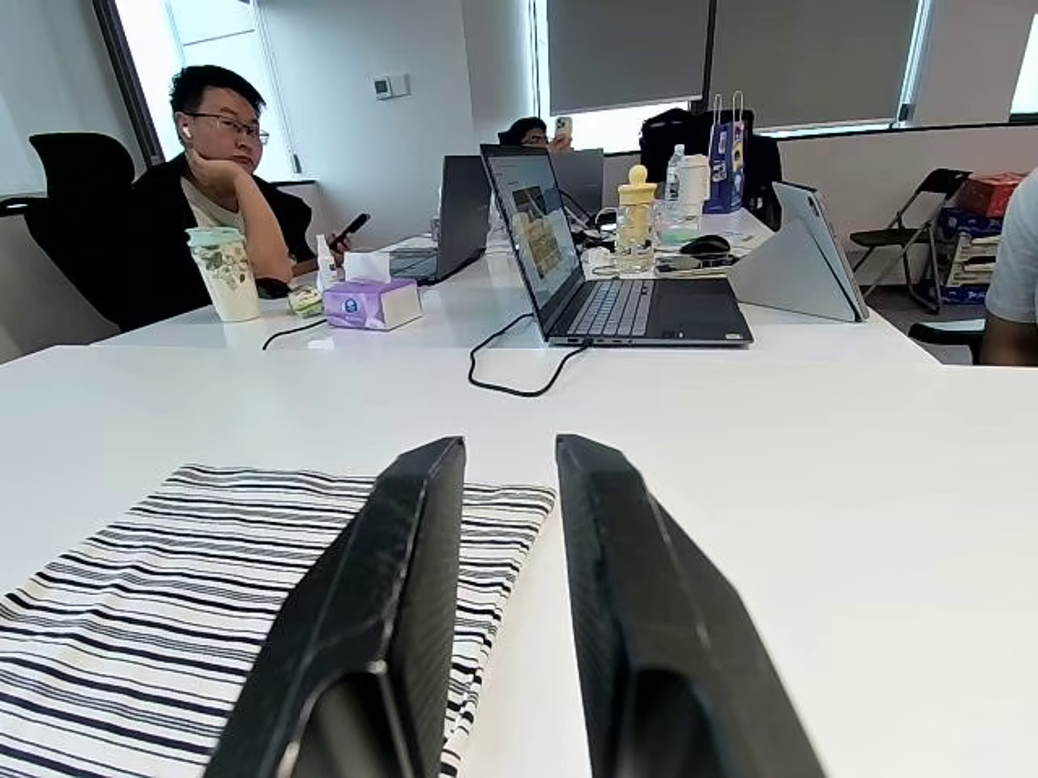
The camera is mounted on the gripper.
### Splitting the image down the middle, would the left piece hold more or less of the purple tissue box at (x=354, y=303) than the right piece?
More.

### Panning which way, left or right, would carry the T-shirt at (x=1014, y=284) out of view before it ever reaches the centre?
Left.

